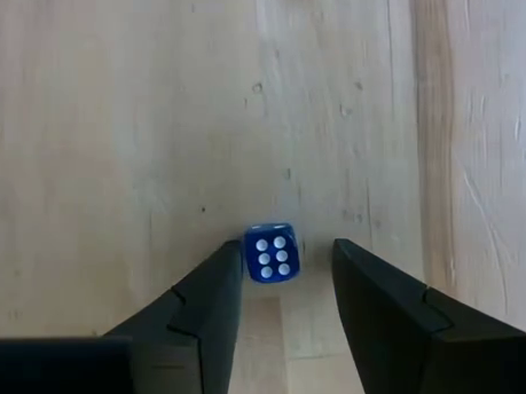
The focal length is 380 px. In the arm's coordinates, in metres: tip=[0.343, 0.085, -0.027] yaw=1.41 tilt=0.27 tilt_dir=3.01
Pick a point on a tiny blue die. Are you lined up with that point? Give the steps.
Tiny blue die: pixel (272, 252)
Spot straight below the gripper: (296, 261)
Gap right in the image ≈ -0.007 m
Gap up in the image ≈ 0.007 m
Image right, in the arm's axes = (cos(yaw), sin(yaw)) = (cos(1.41), sin(1.41)) = (0.160, 0.987)
Image up, in the arm's axes = (-sin(yaw), cos(yaw)) = (-0.987, 0.160)
Move = gap right × image right + gap up × image up = -0.007 × (0.160, 0.987) + 0.007 × (-0.987, 0.160) = (-0.008, -0.006) m
Target = tip + move = (0.343, 0.085) + (-0.008, -0.006) = (0.335, 0.079) m
Distance to move = √((-0.008)² + (-0.006)²) = 0.010 m
Lined up (within 0.02 m)? 0.010 < 0.02, so yes
